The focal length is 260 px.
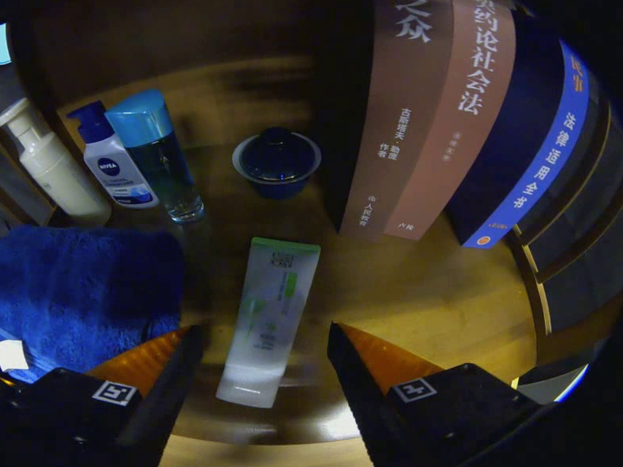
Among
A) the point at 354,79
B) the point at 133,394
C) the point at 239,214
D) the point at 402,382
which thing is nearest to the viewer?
the point at 133,394

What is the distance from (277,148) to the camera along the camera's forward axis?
0.197m

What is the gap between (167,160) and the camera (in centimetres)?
15.4

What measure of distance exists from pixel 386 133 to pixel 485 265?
181 millimetres

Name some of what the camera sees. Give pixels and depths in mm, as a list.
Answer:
- white lotion bottle [114,158]: 161 mm
- tube [268,320]: 174 mm
- wooden countertop [427,297]: 192 mm
- blue cap [142,118]: 117 mm
- pump bottle [53,166]: 130 mm
- blue towel [82,297]: 107 mm

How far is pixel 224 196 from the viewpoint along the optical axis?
0.792ft

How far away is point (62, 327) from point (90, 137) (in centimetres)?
17.0

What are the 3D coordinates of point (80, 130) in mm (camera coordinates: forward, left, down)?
(132, 182, -98)

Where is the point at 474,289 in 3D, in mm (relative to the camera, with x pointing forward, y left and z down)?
(196, -149, 57)

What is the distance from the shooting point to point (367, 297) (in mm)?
190

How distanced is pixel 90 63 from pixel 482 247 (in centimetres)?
47.1

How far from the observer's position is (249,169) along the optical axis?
0.197 metres

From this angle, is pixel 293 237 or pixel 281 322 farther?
pixel 293 237

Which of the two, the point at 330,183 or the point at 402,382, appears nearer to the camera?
the point at 402,382

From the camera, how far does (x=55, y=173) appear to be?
134 mm

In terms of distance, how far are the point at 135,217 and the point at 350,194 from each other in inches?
8.33

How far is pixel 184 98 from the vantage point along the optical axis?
0.224 m

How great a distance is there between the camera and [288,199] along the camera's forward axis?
9.51 inches
